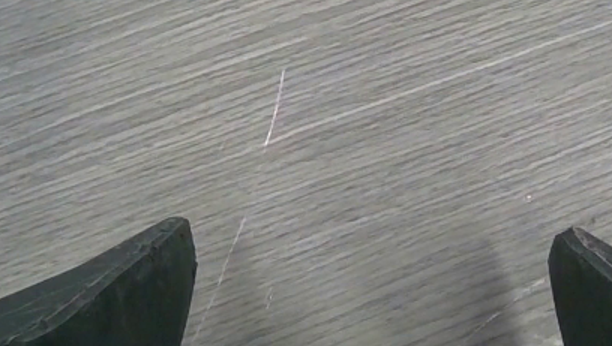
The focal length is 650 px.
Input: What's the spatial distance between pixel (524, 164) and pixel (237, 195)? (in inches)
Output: Approx. 3.5 in.
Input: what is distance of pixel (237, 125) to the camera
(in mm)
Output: Approx. 211 mm.
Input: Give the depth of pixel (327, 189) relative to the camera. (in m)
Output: Approx. 0.199 m.
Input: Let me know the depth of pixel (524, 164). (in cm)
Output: Approx. 19.5 cm.
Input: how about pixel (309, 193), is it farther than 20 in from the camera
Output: No.
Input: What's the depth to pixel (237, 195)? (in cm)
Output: Approx. 20.2 cm.
